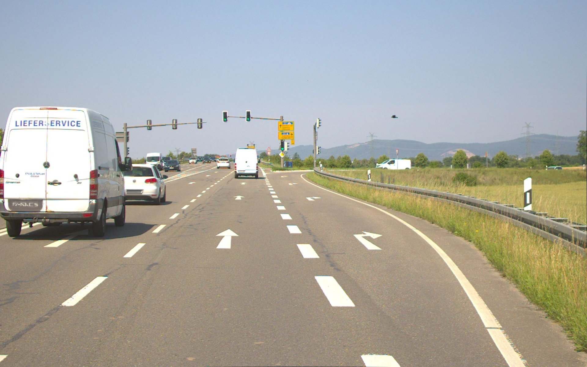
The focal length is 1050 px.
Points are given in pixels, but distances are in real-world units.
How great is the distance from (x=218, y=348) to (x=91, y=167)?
38.9 feet

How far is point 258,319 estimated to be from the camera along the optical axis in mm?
10407

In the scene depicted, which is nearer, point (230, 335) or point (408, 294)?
point (230, 335)

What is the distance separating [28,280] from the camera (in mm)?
13316

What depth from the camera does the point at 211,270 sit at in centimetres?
1492

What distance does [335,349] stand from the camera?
8616mm

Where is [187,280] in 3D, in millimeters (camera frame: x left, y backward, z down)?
(1346, -13561, 1296)

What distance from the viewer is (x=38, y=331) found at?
9388 millimetres

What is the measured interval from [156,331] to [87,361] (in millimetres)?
1466

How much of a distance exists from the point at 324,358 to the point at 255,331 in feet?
4.68

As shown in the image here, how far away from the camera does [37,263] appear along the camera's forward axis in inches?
618

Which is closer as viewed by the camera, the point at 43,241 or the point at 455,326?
the point at 455,326

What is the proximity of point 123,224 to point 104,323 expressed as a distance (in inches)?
582

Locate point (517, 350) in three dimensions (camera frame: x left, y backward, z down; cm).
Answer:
(-186, -862, 139)

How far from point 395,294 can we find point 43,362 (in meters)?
5.33

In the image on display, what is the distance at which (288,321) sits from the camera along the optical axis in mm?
10143

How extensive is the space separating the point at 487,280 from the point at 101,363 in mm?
7144

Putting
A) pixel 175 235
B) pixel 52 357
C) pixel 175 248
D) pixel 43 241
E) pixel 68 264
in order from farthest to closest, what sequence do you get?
pixel 175 235 > pixel 43 241 > pixel 175 248 > pixel 68 264 > pixel 52 357

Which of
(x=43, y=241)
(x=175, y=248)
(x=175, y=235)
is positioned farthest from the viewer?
(x=175, y=235)

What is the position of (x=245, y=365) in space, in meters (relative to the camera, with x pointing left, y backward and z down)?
(0.36, -7.99, 1.41)

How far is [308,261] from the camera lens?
647 inches

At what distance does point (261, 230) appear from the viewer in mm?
23430

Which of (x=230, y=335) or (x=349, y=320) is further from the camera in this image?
(x=349, y=320)
